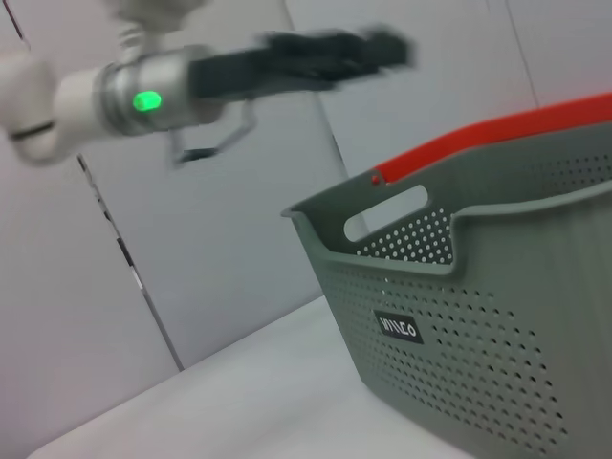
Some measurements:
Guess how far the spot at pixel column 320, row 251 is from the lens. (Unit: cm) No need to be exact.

50

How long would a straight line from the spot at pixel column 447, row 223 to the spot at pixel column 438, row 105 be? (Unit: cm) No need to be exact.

15

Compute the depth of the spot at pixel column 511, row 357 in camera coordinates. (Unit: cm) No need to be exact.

34

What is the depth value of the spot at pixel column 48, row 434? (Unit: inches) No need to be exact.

31

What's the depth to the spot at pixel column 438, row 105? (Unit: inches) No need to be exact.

28

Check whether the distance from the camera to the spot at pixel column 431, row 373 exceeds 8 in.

Yes

